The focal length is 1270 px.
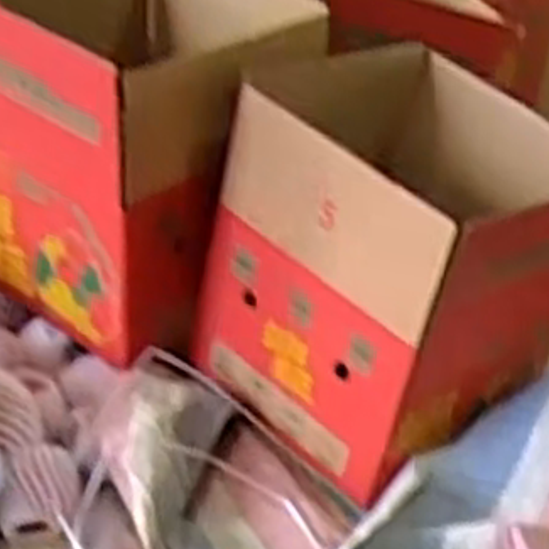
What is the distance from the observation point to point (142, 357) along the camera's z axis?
1199mm

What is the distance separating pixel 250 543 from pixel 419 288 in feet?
0.874

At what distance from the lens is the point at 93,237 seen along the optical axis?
45.96 inches

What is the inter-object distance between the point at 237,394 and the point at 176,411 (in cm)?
9.8

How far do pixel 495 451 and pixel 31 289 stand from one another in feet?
1.594

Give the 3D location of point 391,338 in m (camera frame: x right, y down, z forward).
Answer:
(0.098, 0.054, 1.066)

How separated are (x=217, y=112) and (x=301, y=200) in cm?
11.1

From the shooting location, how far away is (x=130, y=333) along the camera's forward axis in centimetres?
118.8

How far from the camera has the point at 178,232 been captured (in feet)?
3.823

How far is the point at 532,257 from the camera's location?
43.42 inches

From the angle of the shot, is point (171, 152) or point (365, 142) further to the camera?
point (365, 142)

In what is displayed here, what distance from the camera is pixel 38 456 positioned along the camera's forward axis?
110.2 cm

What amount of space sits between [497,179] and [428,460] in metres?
0.316

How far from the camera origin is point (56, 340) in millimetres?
1252

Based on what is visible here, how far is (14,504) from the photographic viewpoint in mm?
1070

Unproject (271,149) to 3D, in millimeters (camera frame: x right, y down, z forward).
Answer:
(-3, -108, 1106)

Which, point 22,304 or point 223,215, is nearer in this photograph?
point 223,215

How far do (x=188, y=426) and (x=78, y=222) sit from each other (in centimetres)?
21.2

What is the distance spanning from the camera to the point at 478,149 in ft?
4.178

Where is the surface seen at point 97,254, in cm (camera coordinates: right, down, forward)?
(-16.1, -1.8, 116.9)
